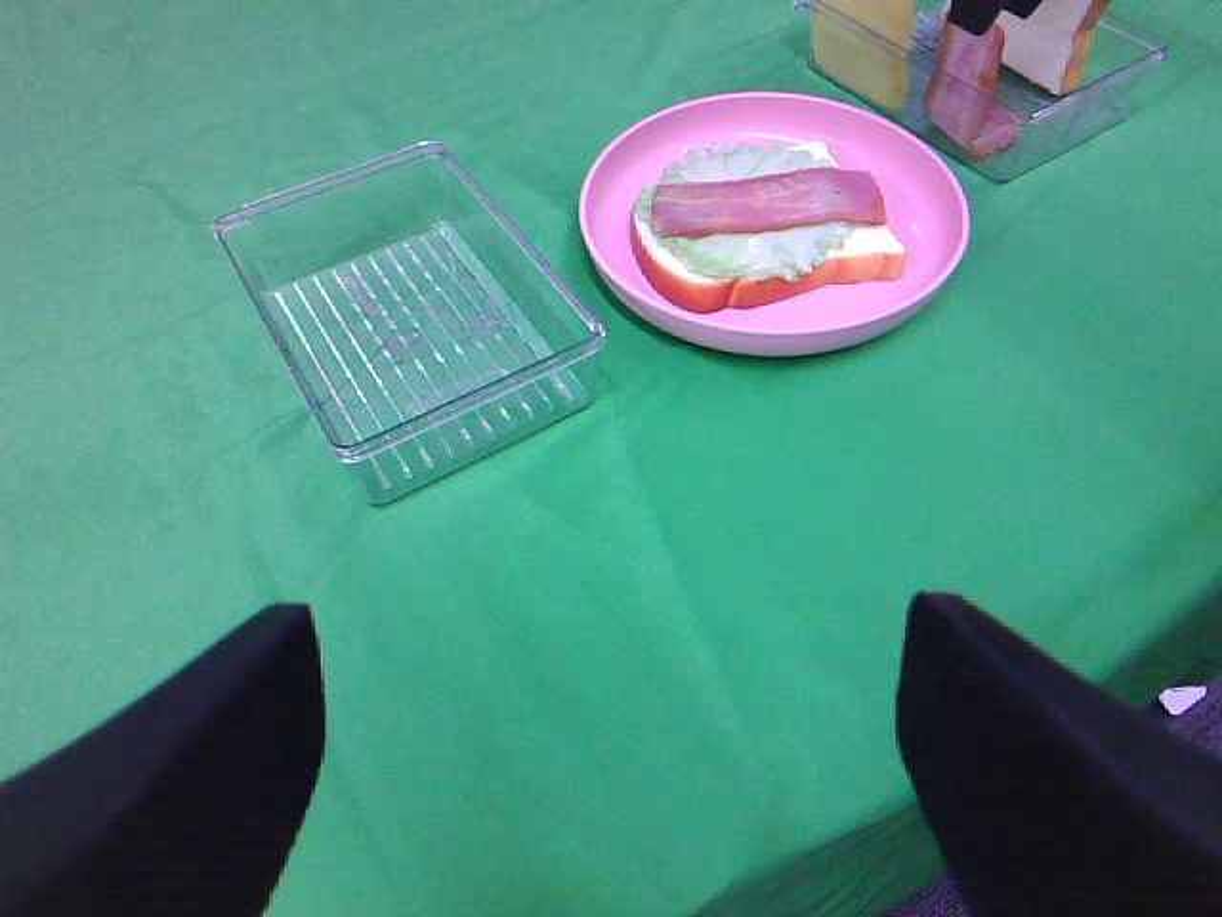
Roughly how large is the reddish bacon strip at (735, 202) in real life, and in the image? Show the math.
Physical size ≈ 12.5 cm
Opposite edges: (653, 208), (880, 193)
Apparent size = √((880 - 653)² + (208 - 193)²) = 227 px
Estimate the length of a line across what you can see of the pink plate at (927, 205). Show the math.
Physical size ≈ 20.7 cm
Opposite edges: (581, 223), (969, 223)
Apparent size = 969 - 581 = 388 px
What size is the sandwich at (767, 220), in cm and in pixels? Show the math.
Physical size ≈ 13.9 cm
Opposite edges: (633, 240), (885, 204)
Apparent size = √((885 - 633)² + (240 - 204)²) = 255 px
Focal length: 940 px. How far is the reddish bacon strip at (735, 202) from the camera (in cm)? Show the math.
Depth = focal length × physical size / apparent size = 940 × 12.5 / 227 = 51.8 cm
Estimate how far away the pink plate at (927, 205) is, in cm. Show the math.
Depth = focal length × physical size / apparent size = 940 × 20.7 / 388 = 50.1 cm
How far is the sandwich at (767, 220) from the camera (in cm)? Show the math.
Depth = focal length × physical size / apparent size = 940 × 13.9 / 255 = 51.2 cm
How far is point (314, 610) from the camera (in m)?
0.402
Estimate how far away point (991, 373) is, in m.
0.476
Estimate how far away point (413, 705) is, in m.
0.373
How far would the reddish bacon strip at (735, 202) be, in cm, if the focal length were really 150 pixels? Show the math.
Depth = focal length × physical size / apparent size = 150 × 12.5 / 227 = 8.3 cm
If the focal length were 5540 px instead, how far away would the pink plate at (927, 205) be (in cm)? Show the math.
Depth = focal length × physical size / apparent size = 5540 × 20.7 / 388 = 295.6 cm
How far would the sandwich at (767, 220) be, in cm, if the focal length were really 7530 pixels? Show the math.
Depth = focal length × physical size / apparent size = 7530 × 13.9 / 255 = 410.5 cm
